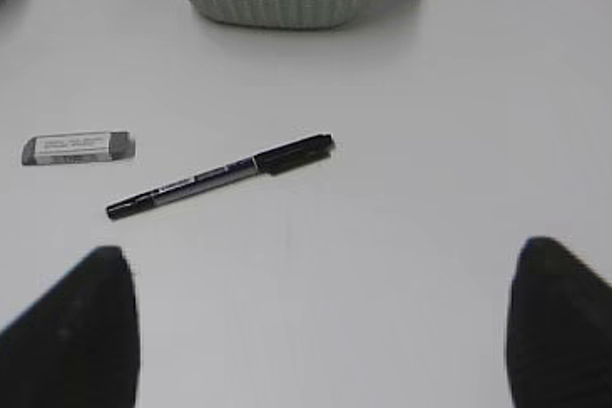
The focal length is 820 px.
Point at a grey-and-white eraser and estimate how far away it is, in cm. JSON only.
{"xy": [99, 146], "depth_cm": 49.0}
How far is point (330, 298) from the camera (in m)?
0.449
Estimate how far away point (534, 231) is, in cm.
47.1
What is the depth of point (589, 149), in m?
0.501
